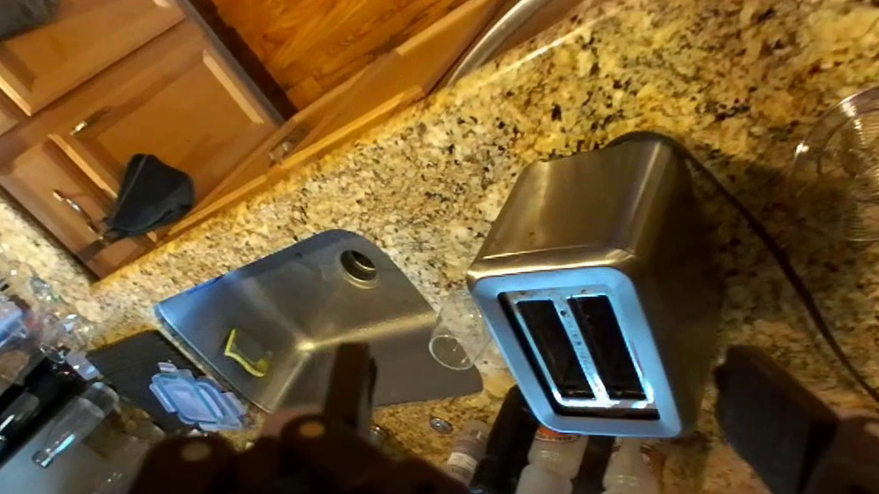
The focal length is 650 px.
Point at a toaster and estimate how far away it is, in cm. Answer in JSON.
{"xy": [601, 272], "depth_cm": 55.7}
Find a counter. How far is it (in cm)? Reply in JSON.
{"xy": [707, 69], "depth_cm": 59.9}
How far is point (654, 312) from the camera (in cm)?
58.4
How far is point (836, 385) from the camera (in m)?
0.799
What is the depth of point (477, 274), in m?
0.630
